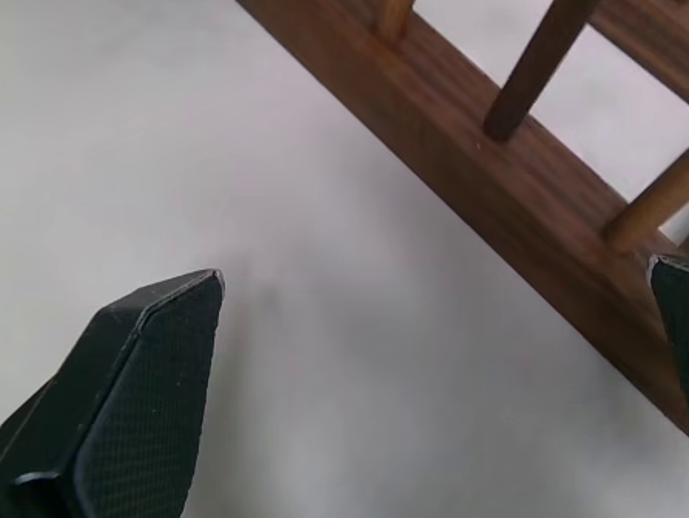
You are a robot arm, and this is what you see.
(1) Tell me how far into the scene pixel [412, 426] sits, measured from the camera. Measure in mm. Roughly is fine. Tell me briefly.
Solution: It's 121 mm away.
(2) How much is the distance from pixel [364, 170] to pixel [395, 205], in mm? Roughly is fine. Tell me briefly.
Solution: roughly 12 mm
(3) How much further from the camera does pixel [674, 70] appear to be than pixel [148, 233], in mm? Roughly is fine. Tell me briefly.
Solution: I'd say 59 mm.
(4) Estimate depth: pixel [558, 233]. Measure in mm. Roughly is fine. Tell me briefly.
Solution: The camera is 133 mm from pixel [558, 233].
(5) Let me check the distance from pixel [39, 458] to pixel [558, 233]. Measure in mm. Roughly is fine. Tell me briefly.
Solution: They're about 109 mm apart.
